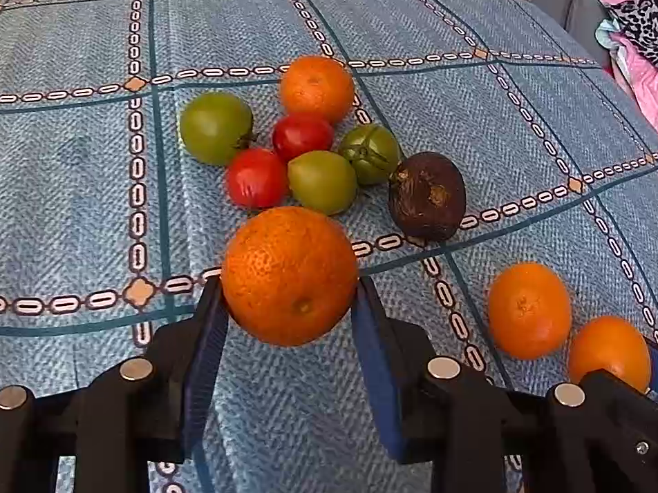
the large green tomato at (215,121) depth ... 18 centimeters
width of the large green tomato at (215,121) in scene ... 3 centimeters
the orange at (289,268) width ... 4 centimeters
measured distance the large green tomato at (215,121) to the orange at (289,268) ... 10 centimeters
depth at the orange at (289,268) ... 10 centimeters
